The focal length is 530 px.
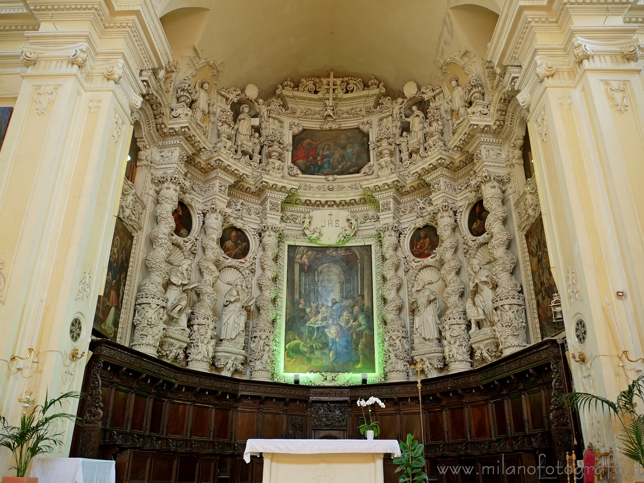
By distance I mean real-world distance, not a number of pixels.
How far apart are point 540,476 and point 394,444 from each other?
328cm

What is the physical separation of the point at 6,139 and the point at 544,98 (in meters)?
9.74

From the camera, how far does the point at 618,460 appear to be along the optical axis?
703 cm

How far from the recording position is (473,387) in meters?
12.5

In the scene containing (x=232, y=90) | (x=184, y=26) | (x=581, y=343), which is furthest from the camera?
(x=232, y=90)

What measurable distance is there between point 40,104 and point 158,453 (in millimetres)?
6993

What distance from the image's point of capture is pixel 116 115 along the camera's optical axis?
10516 millimetres

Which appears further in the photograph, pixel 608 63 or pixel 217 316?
pixel 217 316

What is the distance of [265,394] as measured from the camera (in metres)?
14.4

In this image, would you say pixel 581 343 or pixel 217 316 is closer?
pixel 581 343

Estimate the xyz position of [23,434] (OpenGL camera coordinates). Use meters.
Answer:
(-4.02, -2.59, -7.14)

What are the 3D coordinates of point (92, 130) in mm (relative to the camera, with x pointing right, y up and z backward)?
(-4265, 2065, -9852)

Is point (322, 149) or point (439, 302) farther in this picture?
point (322, 149)

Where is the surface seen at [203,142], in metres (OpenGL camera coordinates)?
(-3.45, 2.87, -15.45)

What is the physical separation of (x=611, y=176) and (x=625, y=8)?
3551 millimetres

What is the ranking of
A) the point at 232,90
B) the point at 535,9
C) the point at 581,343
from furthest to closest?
the point at 232,90
the point at 535,9
the point at 581,343

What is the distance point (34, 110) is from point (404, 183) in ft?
35.5

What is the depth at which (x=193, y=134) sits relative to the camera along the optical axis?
1497 cm

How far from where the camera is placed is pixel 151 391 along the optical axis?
11742mm

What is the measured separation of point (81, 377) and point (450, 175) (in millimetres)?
11682

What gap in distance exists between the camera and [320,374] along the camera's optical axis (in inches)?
613

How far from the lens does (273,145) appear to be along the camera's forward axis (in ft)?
60.0

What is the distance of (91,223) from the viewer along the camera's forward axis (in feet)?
31.1
